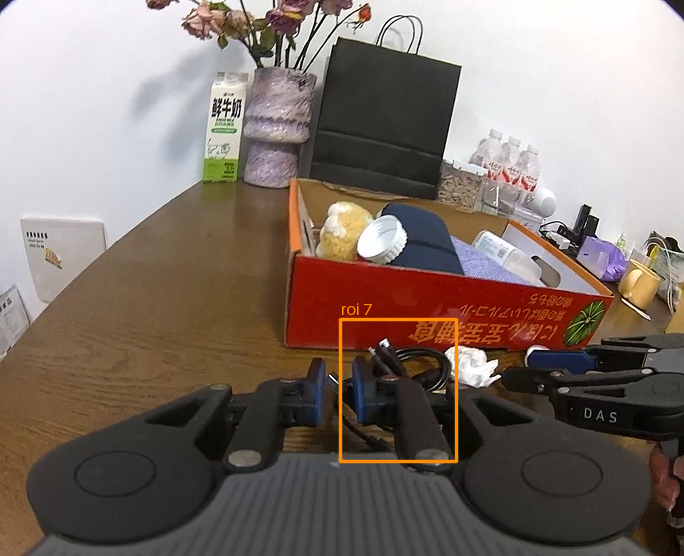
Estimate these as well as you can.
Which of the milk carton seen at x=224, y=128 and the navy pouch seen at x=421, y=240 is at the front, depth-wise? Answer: the navy pouch
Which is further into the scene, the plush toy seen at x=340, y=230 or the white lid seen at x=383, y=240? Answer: the plush toy
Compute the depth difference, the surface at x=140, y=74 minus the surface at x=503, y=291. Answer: 32.4 centimetres
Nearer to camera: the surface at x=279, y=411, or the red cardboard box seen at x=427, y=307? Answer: the surface at x=279, y=411
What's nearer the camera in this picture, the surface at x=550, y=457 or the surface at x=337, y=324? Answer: the surface at x=550, y=457
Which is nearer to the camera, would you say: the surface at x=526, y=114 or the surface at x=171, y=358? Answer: the surface at x=171, y=358
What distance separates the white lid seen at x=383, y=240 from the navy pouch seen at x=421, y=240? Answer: 3.7 centimetres
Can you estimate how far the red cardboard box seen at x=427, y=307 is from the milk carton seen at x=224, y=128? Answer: 55.1 centimetres
